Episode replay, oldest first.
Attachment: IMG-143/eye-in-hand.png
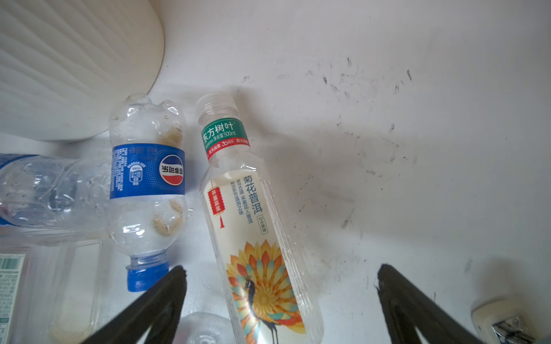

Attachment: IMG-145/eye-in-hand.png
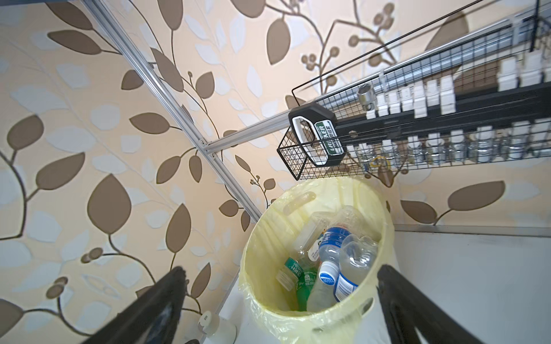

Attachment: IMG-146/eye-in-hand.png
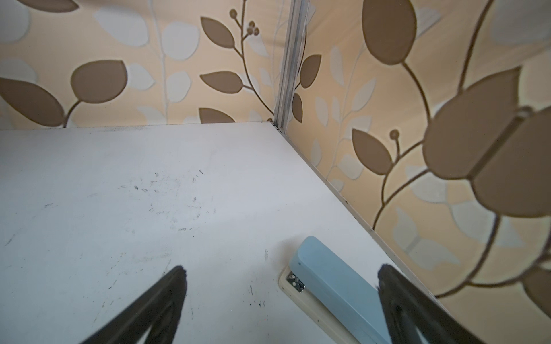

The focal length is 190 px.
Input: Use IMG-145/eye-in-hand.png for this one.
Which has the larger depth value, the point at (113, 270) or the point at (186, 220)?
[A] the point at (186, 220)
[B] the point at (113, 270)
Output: [A] the point at (186, 220)
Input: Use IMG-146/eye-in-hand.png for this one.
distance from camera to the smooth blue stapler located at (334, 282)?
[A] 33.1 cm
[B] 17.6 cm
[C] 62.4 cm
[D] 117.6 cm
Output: [B] 17.6 cm
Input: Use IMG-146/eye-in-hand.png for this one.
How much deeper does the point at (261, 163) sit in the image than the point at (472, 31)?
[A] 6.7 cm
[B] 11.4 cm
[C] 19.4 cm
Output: [C] 19.4 cm
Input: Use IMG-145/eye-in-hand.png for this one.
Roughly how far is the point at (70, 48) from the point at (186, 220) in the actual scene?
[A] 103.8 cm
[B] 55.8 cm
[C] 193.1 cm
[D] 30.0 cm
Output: [B] 55.8 cm
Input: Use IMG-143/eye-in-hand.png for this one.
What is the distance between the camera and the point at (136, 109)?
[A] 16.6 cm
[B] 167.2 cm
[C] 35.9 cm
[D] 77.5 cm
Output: [A] 16.6 cm
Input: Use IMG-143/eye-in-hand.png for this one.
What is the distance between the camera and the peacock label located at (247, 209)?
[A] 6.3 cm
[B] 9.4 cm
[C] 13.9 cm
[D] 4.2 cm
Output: [C] 13.9 cm
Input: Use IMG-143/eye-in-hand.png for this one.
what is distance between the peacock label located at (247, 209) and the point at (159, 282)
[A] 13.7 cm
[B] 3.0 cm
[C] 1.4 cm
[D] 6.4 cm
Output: [D] 6.4 cm
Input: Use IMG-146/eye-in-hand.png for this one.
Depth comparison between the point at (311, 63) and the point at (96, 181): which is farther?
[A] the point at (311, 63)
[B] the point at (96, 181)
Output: [A] the point at (311, 63)
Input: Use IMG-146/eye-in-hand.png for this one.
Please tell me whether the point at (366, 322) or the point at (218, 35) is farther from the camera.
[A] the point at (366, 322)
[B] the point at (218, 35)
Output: [B] the point at (218, 35)
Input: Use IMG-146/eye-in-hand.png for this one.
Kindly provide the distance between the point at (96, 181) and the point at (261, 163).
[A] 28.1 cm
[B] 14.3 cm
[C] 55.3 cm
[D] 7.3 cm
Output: [A] 28.1 cm
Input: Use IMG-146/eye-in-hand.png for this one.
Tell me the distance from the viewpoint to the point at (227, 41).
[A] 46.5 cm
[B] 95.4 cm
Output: [A] 46.5 cm
